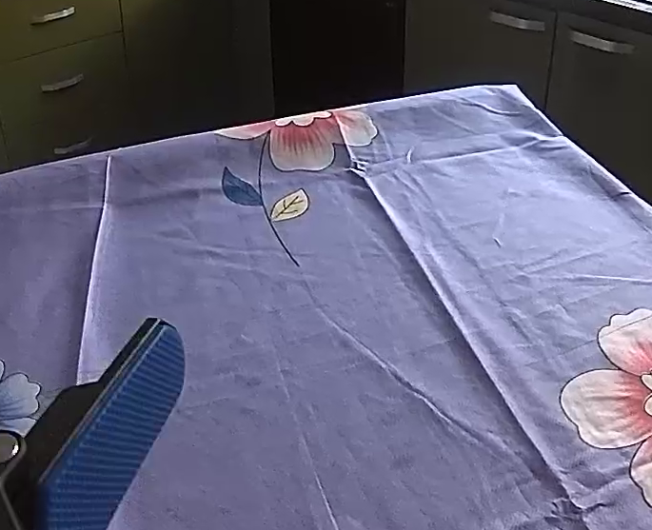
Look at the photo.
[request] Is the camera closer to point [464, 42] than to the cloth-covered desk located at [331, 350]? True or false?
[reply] False.
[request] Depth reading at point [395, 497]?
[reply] 27.9 cm.
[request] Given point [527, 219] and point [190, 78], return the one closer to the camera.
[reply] Point [527, 219].
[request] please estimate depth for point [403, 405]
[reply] 32.6 cm.
